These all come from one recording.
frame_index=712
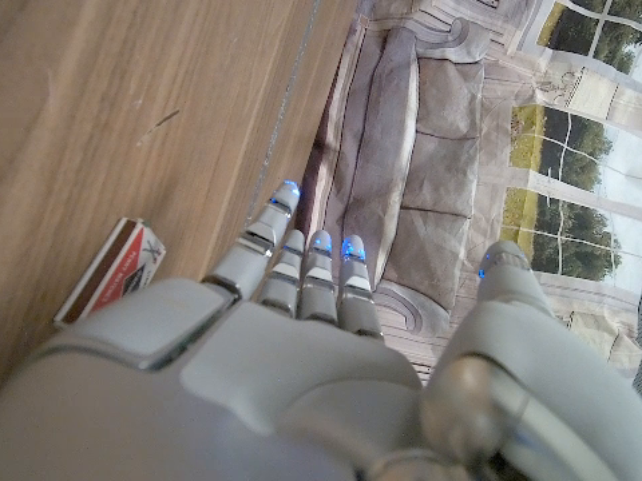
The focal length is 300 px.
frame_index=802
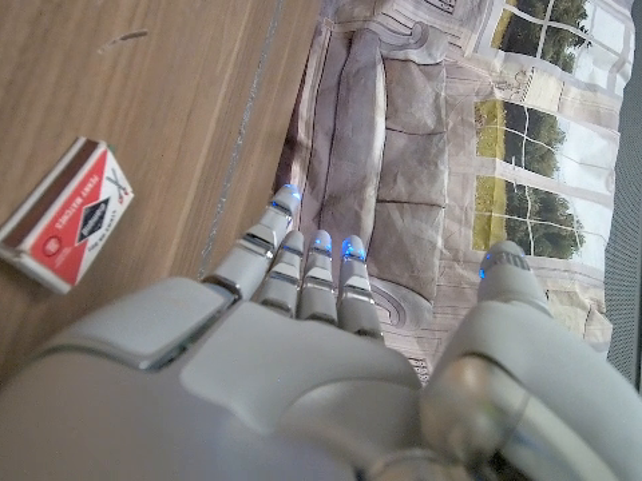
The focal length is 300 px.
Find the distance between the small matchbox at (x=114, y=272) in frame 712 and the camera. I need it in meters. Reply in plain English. From the look of it, the small matchbox at (x=114, y=272) in frame 712 is 0.159m from the camera.
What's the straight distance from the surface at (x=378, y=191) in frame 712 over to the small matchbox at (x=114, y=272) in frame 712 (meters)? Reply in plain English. In the real scene, the surface at (x=378, y=191) in frame 712 and the small matchbox at (x=114, y=272) in frame 712 are separated by 0.559m, point to point.
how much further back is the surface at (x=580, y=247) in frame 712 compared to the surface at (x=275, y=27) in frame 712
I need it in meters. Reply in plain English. From the camera, the surface at (x=580, y=247) in frame 712 is more distant than the surface at (x=275, y=27) in frame 712 by 0.270m.
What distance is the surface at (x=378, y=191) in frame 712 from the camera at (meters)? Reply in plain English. Along the camera's viewing axis, the surface at (x=378, y=191) in frame 712 is 0.654m out.
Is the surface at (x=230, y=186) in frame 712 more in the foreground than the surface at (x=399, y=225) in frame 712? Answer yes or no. yes
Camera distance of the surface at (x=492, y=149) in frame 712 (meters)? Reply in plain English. Seen from the camera, the surface at (x=492, y=149) in frame 712 lies at a depth of 0.607m.
